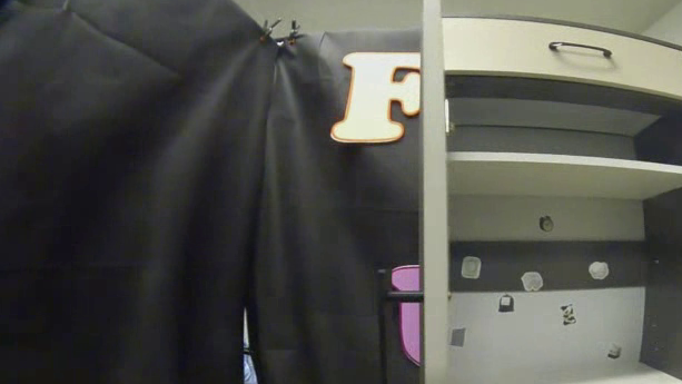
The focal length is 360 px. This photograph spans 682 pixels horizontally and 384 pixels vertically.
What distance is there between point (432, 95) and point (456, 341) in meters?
0.614

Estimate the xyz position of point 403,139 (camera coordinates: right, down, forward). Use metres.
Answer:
(0.153, -0.154, 0.892)

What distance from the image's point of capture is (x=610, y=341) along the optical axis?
55.5 centimetres

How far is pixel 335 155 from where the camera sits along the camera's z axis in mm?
930

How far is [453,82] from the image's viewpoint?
0.560 metres

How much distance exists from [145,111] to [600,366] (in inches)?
43.45

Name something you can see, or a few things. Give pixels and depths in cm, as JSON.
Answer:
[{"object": "white cabinet", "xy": [566, 57], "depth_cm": 48.2}]

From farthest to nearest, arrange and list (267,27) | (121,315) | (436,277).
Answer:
1. (267,27)
2. (121,315)
3. (436,277)

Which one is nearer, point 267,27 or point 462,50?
point 462,50

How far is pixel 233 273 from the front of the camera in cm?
74.4

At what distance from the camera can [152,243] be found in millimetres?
543

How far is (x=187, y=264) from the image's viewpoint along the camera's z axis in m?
0.615

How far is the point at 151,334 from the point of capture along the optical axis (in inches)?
19.26

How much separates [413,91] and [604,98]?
19.63 inches

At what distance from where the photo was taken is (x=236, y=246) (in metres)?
0.770

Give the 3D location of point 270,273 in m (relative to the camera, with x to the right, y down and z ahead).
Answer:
(-0.178, 0.218, 0.846)

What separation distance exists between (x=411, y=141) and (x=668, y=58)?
25.55 inches

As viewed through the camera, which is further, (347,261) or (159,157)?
(347,261)
